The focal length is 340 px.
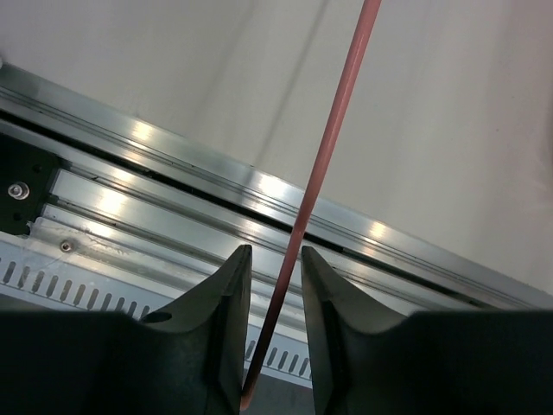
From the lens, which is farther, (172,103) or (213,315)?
(172,103)

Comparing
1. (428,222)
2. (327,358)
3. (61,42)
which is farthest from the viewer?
(428,222)

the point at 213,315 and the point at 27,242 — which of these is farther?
the point at 27,242

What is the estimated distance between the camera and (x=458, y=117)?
334 millimetres

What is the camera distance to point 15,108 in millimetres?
270

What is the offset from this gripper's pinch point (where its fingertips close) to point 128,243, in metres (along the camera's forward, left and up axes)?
(0.134, 0.126, -0.008)

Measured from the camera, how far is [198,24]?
0.932 feet

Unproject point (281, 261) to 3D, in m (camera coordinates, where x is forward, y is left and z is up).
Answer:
(0.308, -0.001, -0.046)

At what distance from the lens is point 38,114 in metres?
0.27

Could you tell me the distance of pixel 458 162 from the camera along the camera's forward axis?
0.34 metres

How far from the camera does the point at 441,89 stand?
0.33m

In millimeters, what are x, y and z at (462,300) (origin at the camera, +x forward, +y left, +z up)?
(356, -194, -95)

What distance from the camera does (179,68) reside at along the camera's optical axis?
0.28 m

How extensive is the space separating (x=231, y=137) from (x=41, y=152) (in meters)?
0.15

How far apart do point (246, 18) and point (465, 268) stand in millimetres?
321

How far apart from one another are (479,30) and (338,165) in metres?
0.20

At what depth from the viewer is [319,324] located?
0.09 meters

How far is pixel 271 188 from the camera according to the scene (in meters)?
0.31

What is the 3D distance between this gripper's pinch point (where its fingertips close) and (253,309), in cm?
17.2

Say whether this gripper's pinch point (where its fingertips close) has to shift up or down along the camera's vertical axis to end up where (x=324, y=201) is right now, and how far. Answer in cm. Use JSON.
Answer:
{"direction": "up", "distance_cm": 2.9}

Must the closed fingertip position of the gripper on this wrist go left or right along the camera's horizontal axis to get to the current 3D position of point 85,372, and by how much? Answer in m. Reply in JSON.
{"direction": "left", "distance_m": 0.016}

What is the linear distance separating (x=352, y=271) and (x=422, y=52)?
22.1cm

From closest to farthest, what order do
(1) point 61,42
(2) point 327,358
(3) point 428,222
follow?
(2) point 327,358 < (1) point 61,42 < (3) point 428,222

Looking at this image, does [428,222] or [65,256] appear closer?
[65,256]

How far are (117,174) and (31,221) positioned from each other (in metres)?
0.07

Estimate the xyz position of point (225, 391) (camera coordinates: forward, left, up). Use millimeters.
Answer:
(81, 13, -44)

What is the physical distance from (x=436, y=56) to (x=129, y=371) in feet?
1.23
